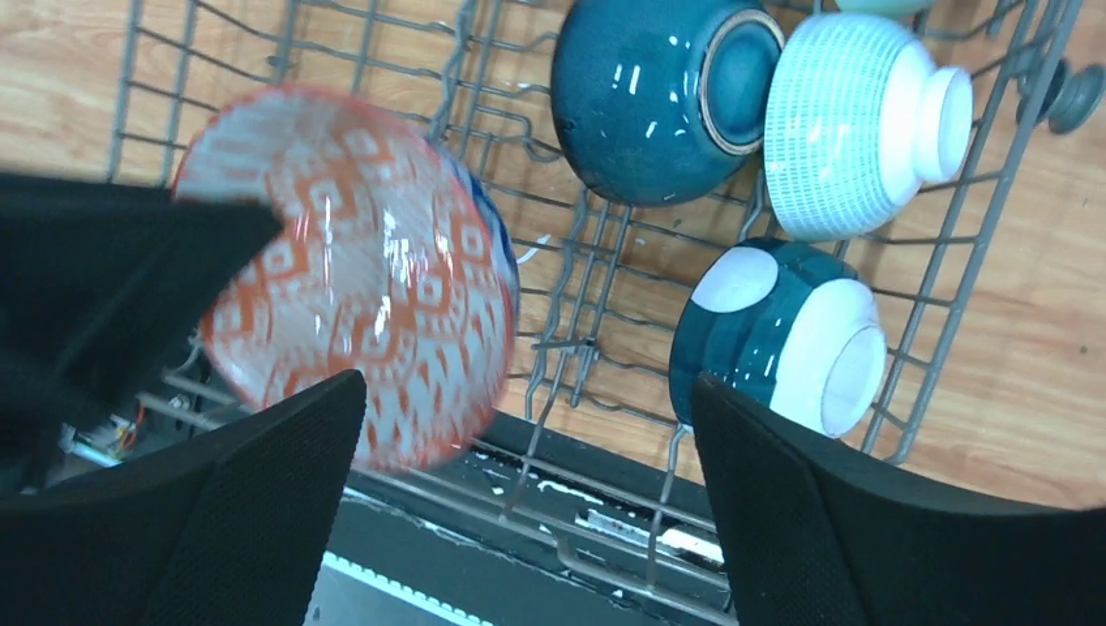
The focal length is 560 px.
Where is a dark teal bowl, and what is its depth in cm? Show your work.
Position in the image: (661, 61)
Endpoints: (552, 103), (766, 103)
Size in the image = 766 − 552 = 214 px
True size ≈ 9.8 cm
Distance = focal length × true size ÷ size in the image = 560 × 9.8 ÷ 214 = 25.6 cm
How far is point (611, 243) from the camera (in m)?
0.359
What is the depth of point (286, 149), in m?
0.179
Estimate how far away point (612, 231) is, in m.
0.358
